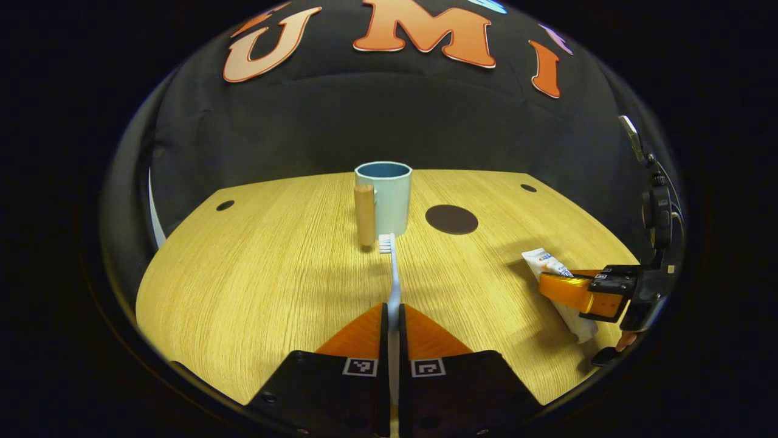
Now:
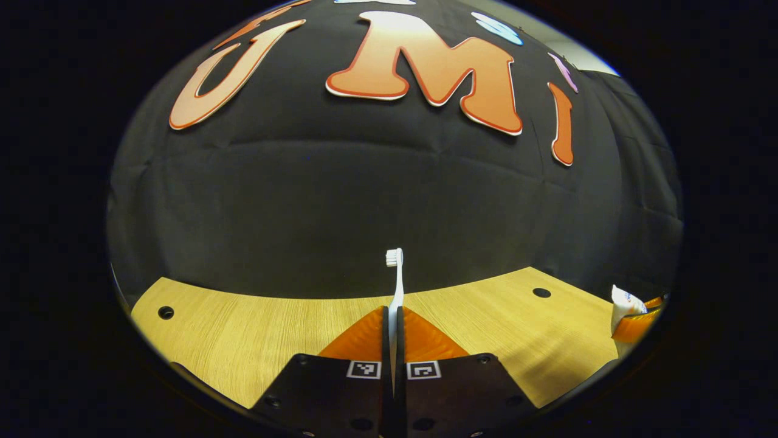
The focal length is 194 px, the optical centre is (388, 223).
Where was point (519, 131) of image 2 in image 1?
[493, 66]
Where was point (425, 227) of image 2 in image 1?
[425, 121]
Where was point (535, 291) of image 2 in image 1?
[522, 185]
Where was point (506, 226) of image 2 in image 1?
[490, 128]
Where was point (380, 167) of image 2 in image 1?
[392, 86]
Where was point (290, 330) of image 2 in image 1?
[335, 189]
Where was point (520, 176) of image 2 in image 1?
[498, 94]
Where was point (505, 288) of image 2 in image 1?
[497, 179]
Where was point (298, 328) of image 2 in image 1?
[340, 187]
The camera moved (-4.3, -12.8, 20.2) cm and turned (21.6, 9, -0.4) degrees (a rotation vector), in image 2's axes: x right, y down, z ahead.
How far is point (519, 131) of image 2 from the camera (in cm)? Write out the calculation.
Same point in image 1: (493, 66)
Lens distortion: too large to triangulate
Estimated depth ≈ 30.5 cm
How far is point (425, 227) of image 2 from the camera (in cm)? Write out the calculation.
Same point in image 1: (425, 121)
Lens distortion: too large to triangulate
Estimated depth ≈ 34.0 cm
